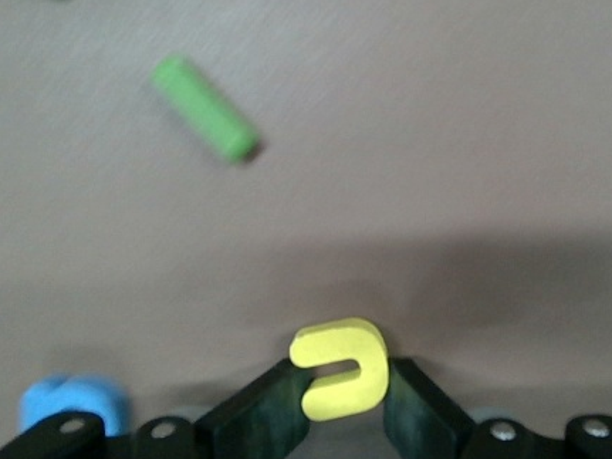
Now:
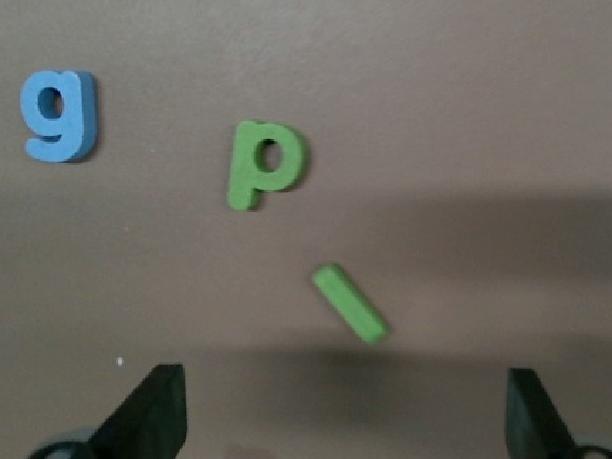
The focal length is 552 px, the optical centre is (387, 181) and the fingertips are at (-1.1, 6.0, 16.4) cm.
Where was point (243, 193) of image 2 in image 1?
out of view
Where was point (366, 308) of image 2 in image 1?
[224, 110]
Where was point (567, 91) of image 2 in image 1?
out of view
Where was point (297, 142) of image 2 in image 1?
out of view
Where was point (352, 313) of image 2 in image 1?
[204, 115]
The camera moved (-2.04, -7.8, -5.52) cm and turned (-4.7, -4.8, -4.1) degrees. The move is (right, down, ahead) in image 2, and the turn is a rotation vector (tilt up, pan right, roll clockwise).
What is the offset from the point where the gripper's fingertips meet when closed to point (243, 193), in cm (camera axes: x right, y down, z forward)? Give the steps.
Match in image 1: out of view, so can't triangulate
Estimated depth ≈ 19.5 cm
Right of the camera = (x − centre x) × depth / focal length = (243 − 387) × 19.5 / 552 = -5.1 cm
Down from the camera = (y − centre y) × depth / focal length = (193 − 181) × 19.5 / 552 = 0.4 cm
Offset = (right, down, depth) − fingertips = (-5.1, 0.4, 19.5) − (-1.1, 6.0, 16.4) = (-4.0, -5.6, 3.1) cm
Between the fingers? no
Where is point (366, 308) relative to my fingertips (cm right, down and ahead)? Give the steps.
Match in image 1: (224, 110)
Lens distortion: small
Corrected for the turn = (224, 110) rotated by (4.7, 4.8, 4.1) degrees = (278, 56)
Parallax in y = 56 − 308 = -252 px
Pixels from centre = 56 − 181 = -125 px
Depth = (focal length × move down − pixels from centre × move ahead) / parallax = (552 × (-7.8) − (-125) × (-5.52)) / (-252) = (-4305.6 − 690) / (-252) = -4995.6 / (-252) = 19.8 cm
Right of the camera = (x − centre x) × depth / focal length = (366 − 387) × 19.8 / 552 = -0.8 cm
Down from the camera = (y − centre y) × depth / focal length = (308 − 181) × 19.8 / 552 = 4.6 cm
Offset = (right, down, depth) − fingertips = (-0.8, 4.6, 19.8) − (-1.1, 6.0, 16.4) = (0.3, -1.4, 3.4) cm
Between the fingers? no
